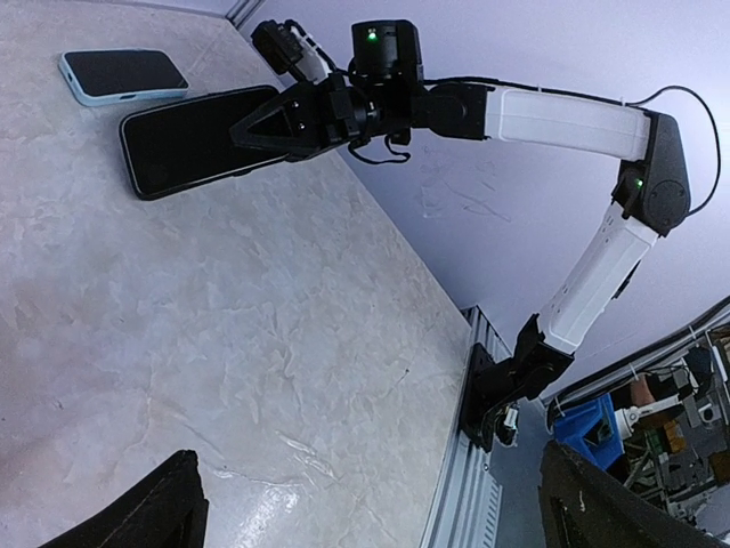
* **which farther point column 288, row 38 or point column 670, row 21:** Point column 670, row 21
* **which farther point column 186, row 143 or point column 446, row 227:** Point column 446, row 227
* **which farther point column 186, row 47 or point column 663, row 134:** Point column 186, row 47
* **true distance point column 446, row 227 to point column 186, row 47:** 523 mm
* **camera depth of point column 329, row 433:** 322 mm
